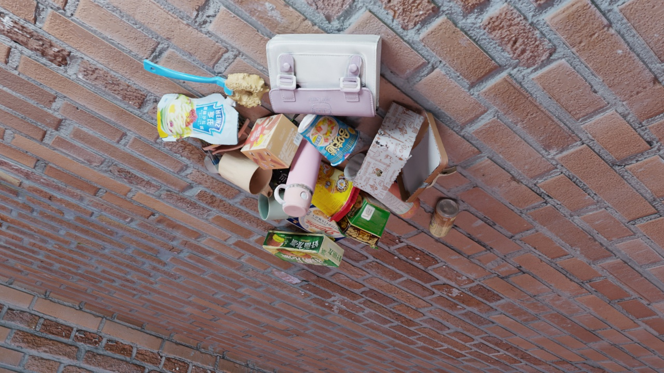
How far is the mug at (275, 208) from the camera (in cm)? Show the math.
Opposite edges: (257, 200), (284, 194)
Actual span ≈ 7.4 cm
Span in the image = √((284 - 257)² + (200 - 194)²) = 28 px
Focal length ≈ 480 px
Distance = focal length × actual span / span in the image = 480 × 7.4 / 28 = 126.9 cm
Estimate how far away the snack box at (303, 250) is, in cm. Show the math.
Opposite edges: (263, 243), (343, 252)
Actual span ≈ 25.0 cm
Span in the image = √((343 - 263)² + (252 - 243)²) = 81 px
Distance = focal length × actual span / span in the image = 480 × 25.0 / 81 = 148.1 cm
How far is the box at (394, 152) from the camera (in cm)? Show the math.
Opposite edges: (427, 112), (381, 200)
Actual span ≈ 21.3 cm
Span in the image = √((427 - 381)² + (200 - 112)²) = 99 px
Distance = focal length × actual span / span in the image = 480 × 21.3 / 99 = 103.3 cm
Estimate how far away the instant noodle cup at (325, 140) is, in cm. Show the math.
Opposite edges: (307, 114), (348, 155)
Actual span ≈ 12.8 cm
Span in the image = √((348 - 307)² + (155 - 114)²) = 58 px
Distance = focal length × actual span / span in the image = 480 × 12.8 / 58 = 105.9 cm
